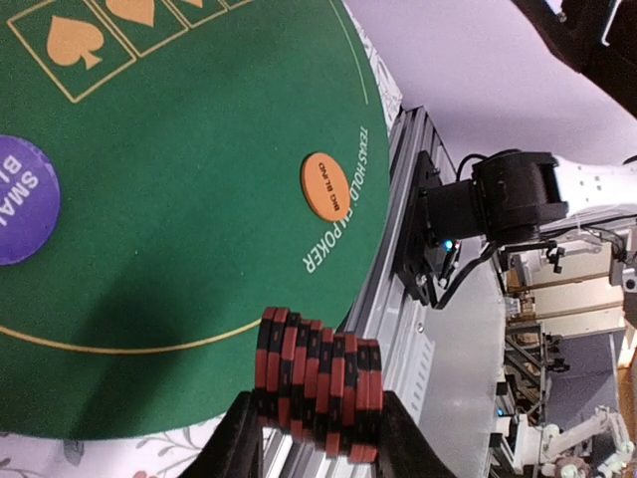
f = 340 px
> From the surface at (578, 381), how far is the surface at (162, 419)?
359.5 centimetres
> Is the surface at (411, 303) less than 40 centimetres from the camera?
yep
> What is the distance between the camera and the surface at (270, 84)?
21.1 centimetres
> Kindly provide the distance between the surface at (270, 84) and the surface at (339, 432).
20.7 centimetres
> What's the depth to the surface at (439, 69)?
43.9 centimetres
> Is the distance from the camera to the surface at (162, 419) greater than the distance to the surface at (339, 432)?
yep
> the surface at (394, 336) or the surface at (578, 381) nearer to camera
the surface at (394, 336)
